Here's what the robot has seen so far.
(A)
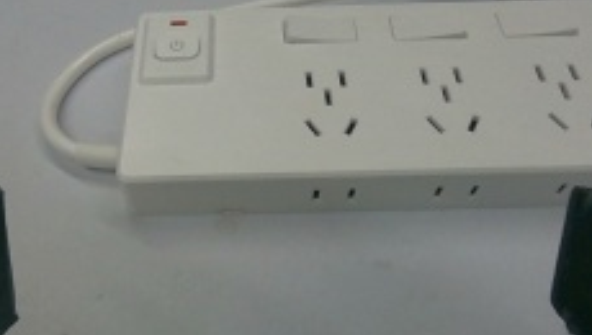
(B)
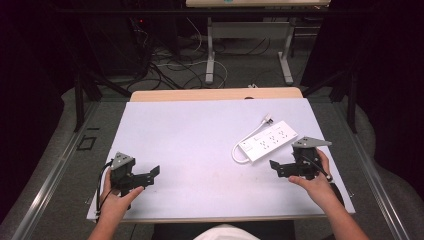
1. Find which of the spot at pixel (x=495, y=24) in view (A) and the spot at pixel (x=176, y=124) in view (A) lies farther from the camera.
spot at pixel (x=495, y=24) in view (A)
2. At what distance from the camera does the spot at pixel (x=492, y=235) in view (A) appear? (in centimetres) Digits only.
21.4
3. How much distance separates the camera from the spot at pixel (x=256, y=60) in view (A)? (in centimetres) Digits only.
22.2
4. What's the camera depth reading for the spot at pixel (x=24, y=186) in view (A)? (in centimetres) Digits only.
21.3
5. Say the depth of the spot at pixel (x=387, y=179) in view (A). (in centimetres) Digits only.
20.1
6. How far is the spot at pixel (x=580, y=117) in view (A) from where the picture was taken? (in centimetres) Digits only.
21.5
